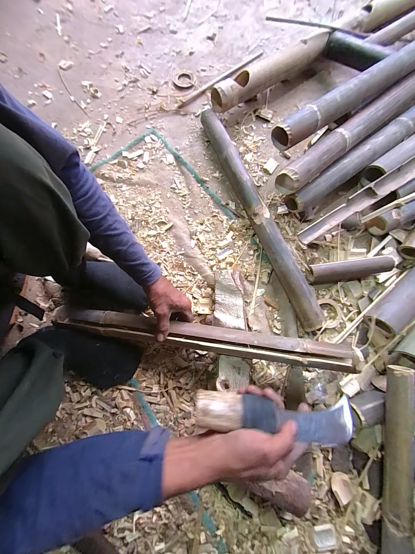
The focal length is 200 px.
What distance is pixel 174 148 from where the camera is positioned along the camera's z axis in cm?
60.1

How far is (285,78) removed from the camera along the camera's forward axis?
0.62 m

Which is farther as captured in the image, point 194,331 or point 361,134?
point 361,134

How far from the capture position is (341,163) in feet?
1.71

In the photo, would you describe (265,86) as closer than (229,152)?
No

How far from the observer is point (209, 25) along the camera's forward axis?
68.6 centimetres

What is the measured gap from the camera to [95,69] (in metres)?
0.65

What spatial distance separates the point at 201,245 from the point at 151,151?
12.56 inches

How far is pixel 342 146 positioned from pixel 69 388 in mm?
880

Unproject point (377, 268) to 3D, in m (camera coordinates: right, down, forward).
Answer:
(0.417, -0.022, 0.499)

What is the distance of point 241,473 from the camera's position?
9.35 inches

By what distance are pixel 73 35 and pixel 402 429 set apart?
1.38 m

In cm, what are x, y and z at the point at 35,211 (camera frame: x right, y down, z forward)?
(-14.2, -5.4, 16.7)

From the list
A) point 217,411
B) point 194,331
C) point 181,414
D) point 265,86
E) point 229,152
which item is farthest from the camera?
point 265,86

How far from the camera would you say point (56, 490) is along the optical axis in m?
0.23

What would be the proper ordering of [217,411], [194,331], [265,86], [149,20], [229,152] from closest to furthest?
1. [217,411]
2. [194,331]
3. [229,152]
4. [265,86]
5. [149,20]

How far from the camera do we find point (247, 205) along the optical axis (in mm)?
526

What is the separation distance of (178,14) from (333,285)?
102.5 centimetres

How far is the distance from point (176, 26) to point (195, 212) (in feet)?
2.21

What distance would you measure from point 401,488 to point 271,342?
0.36 meters

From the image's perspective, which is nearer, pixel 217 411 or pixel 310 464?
pixel 217 411

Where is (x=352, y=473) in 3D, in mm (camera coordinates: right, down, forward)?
(329, 443, 458)

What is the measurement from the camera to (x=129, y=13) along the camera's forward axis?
0.68m
